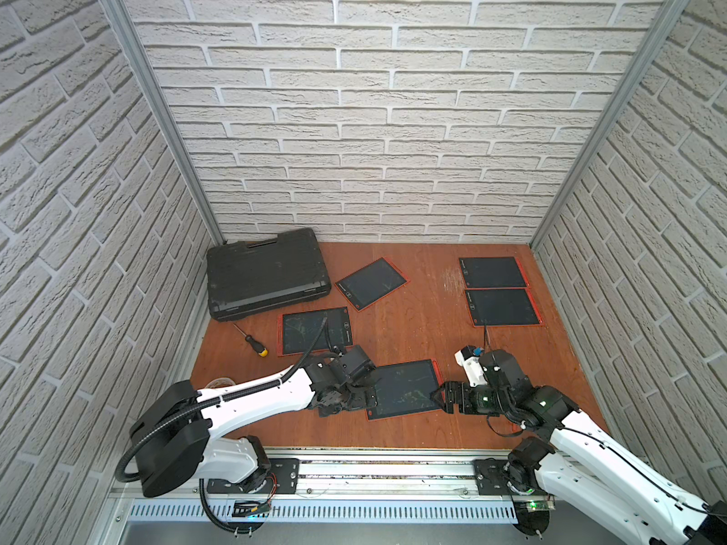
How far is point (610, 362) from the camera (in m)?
0.89
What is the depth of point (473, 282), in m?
1.12
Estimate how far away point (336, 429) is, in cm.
82.5
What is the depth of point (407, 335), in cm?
99.0
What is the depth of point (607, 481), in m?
0.49
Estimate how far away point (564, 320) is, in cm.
109.5
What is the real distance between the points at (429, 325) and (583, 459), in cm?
54.1
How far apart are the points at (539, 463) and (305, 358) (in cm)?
50.1
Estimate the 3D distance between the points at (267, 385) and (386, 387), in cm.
43.8
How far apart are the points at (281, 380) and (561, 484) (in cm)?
53.6
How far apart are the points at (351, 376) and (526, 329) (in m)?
0.65
